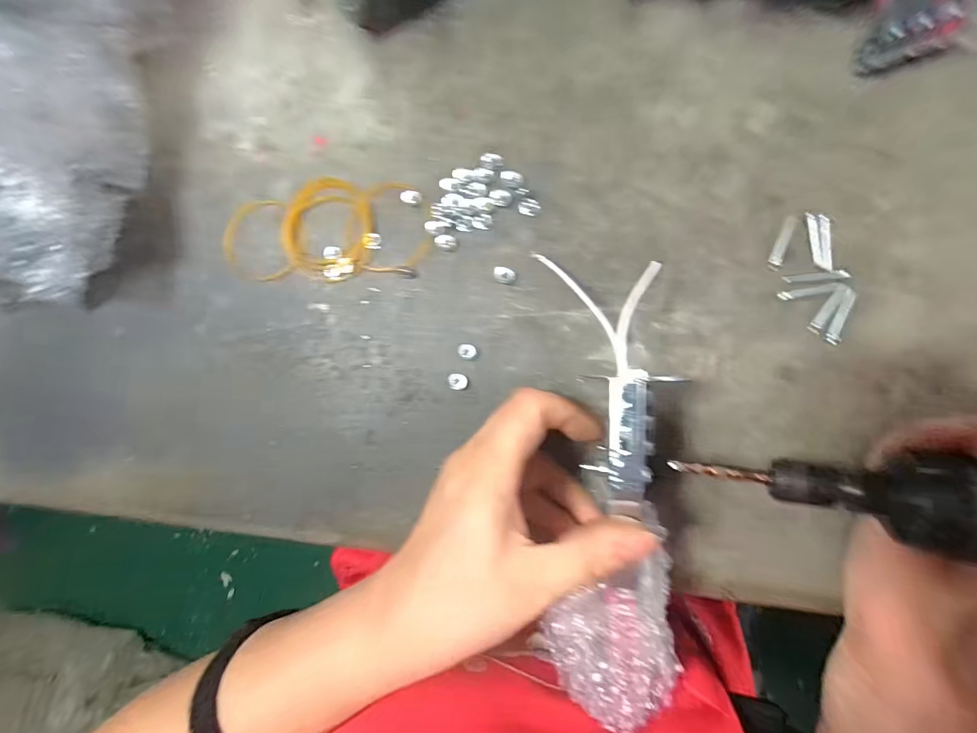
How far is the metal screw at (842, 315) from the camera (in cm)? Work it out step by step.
Endpoints: (854, 290), (829, 343)
True size ≈ 2.9 cm
Size in the image = sqrt((854 - 829)^2 + (343 - 290)^2) = 59 px
Focal length ≈ 410 px
Depth = focal length * true size / size in the image = 410 * 2.9 / 59 = 20.2 cm
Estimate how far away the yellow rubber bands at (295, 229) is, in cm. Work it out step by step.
Endpoints: (222, 240), (430, 241)
True size ≈ 12.8 cm
Size in the image = sqrt((430 - 222)^2 + (241 - 240)^2) = 208 px
Depth = focal length * true size / size in the image = 410 * 12.8 / 208 = 25.2 cm
